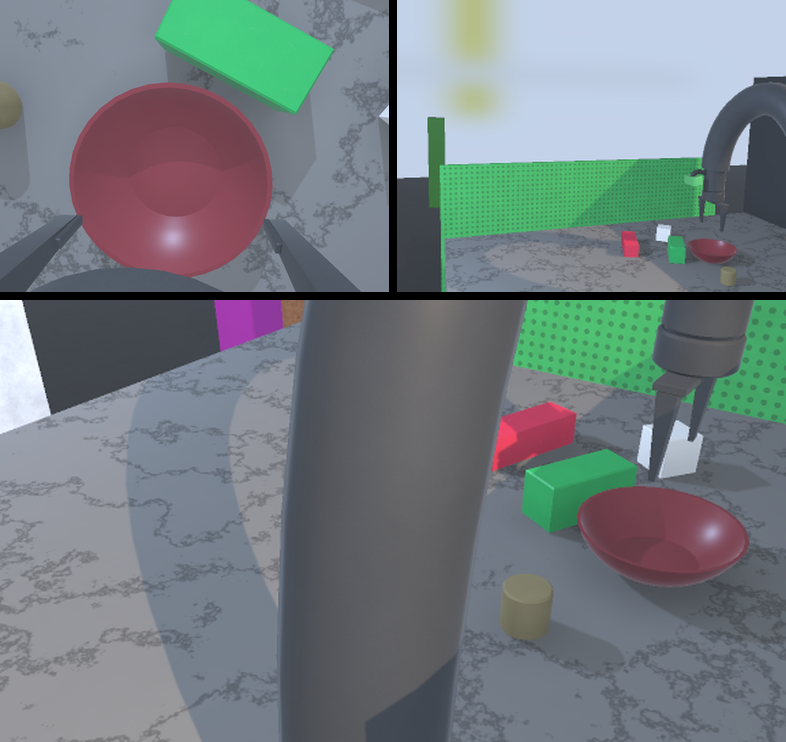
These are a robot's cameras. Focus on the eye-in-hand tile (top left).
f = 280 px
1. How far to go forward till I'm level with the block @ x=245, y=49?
47 millimeters.
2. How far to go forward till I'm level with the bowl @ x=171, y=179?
88 millimeters.
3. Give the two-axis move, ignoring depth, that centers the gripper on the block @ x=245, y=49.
Right by 38 millimeters, up by 80 millimeters.
